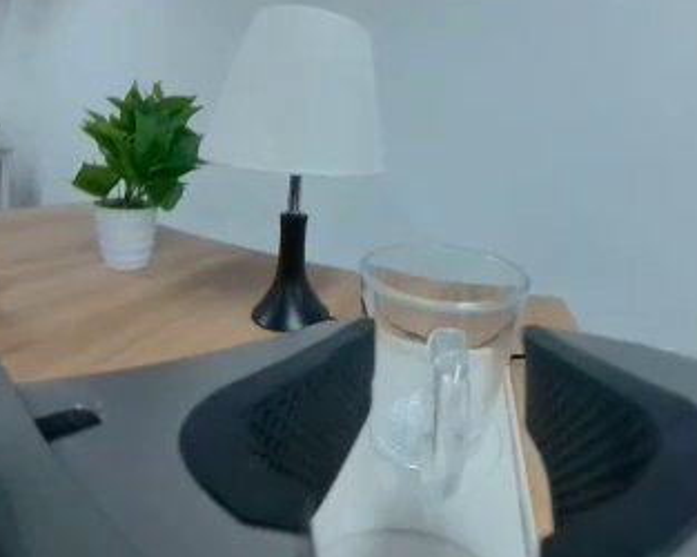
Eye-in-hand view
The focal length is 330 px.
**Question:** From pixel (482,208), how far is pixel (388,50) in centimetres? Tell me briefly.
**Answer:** Best guess: 57.4 cm.

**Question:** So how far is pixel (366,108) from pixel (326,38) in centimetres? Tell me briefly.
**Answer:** Just about 7.9 cm.

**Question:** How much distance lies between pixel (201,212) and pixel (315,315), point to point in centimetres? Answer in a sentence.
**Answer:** The distance is about 107.5 cm.

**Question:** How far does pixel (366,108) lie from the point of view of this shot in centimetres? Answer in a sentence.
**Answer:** That's 30.8 cm.

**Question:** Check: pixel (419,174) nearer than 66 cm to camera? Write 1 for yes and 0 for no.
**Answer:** 0

